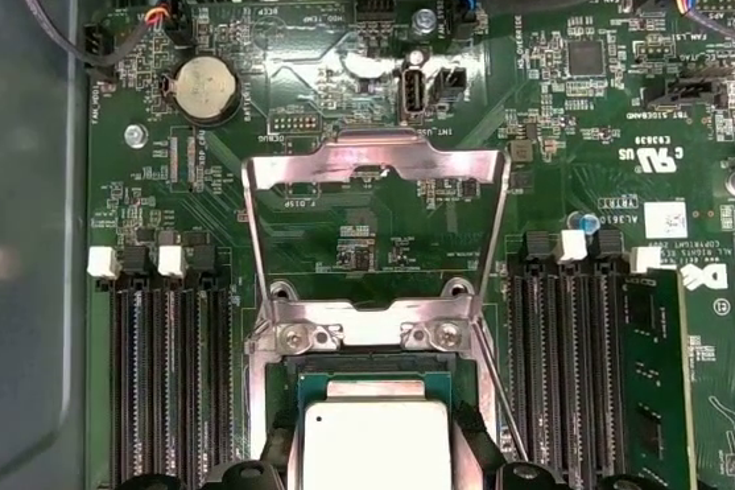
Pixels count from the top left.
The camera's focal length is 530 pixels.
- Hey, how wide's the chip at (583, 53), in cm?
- 1 centimeter
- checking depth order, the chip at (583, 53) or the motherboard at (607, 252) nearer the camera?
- The motherboard
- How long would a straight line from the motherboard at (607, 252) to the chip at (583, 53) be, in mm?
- 67 millimeters
